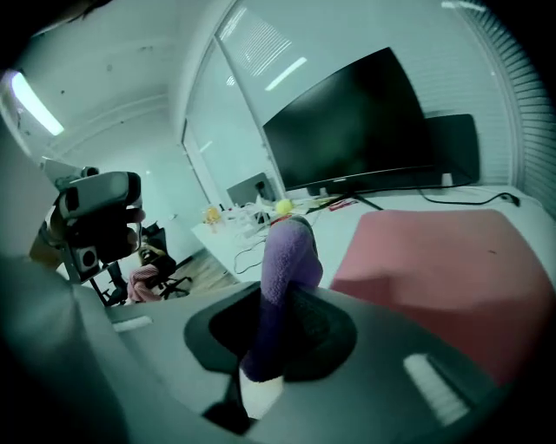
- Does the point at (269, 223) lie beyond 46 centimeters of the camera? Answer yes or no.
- Yes.
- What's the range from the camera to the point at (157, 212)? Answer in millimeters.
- 2272 millimeters.
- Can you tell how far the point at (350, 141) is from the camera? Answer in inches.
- 15.0 inches.
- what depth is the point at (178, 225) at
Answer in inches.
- 100.4 inches.
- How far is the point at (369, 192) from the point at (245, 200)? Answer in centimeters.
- 118.5 centimeters.
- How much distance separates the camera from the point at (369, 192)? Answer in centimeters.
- 53.8 centimeters.
